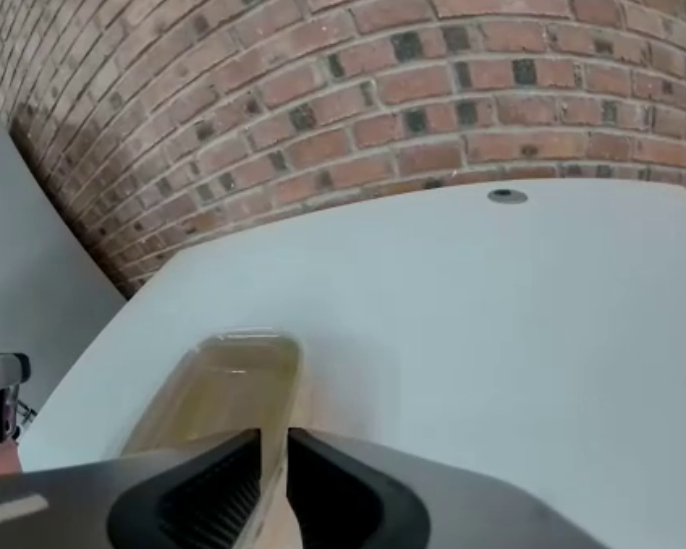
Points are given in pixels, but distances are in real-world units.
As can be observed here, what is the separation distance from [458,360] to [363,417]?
8.1cm

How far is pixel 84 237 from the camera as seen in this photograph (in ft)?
1.912

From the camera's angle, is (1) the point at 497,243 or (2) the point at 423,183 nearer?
(1) the point at 497,243

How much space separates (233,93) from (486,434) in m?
0.552

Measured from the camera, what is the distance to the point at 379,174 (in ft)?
1.453

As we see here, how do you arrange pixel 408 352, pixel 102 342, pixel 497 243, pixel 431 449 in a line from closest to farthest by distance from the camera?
pixel 431 449, pixel 408 352, pixel 497 243, pixel 102 342

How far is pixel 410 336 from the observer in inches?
7.93

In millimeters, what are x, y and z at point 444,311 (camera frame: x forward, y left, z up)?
(214, -89, -30)

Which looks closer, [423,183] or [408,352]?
[408,352]

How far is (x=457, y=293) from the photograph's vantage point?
0.748 feet

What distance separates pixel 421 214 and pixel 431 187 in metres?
0.115

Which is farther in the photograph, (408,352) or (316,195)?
(316,195)

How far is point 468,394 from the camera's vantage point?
5.94 inches

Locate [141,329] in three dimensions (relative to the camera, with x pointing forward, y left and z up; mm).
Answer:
(311, 332, -85)

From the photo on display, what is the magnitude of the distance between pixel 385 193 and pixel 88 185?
0.808 m

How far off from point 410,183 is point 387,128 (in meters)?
0.103

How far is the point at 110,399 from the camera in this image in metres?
0.196

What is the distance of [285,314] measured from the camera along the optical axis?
0.258 metres

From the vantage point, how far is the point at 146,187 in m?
0.475

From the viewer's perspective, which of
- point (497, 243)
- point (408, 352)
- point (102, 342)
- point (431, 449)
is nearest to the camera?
point (431, 449)

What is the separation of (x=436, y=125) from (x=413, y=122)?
3.7cm

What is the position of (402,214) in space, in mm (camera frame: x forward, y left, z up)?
(382, -90, 91)

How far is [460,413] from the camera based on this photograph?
14.2 centimetres
